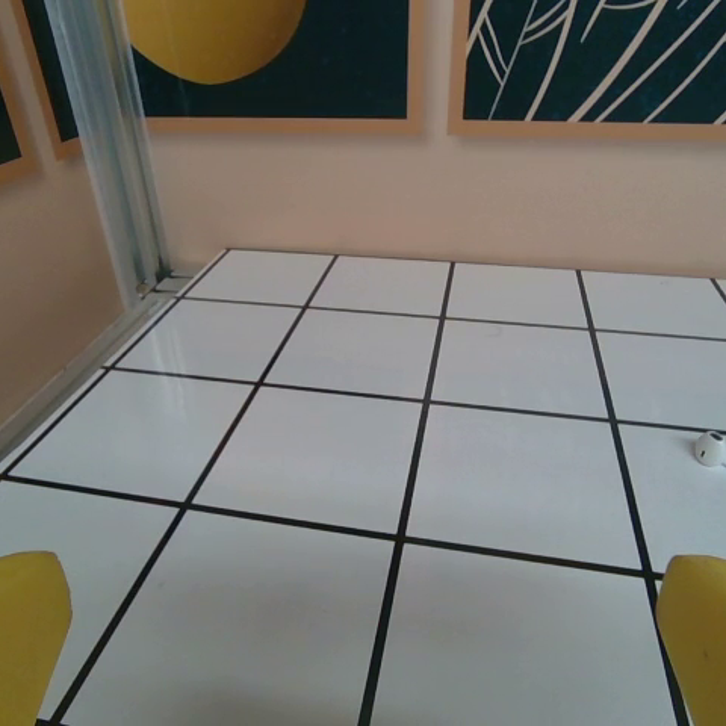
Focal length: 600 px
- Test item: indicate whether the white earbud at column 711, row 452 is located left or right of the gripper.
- The answer is right.
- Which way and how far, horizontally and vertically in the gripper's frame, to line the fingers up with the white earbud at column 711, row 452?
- It's 6.7 in to the right and 3.7 in down.
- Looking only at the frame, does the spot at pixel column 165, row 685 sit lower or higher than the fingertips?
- In the frame, the spot at pixel column 165, row 685 appears lower than the fingertips.
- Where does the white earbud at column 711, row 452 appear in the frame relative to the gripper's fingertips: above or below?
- In the frame, the white earbud at column 711, row 452 is above the gripper's fingertips.
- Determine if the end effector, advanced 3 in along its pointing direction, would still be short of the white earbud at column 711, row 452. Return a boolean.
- true
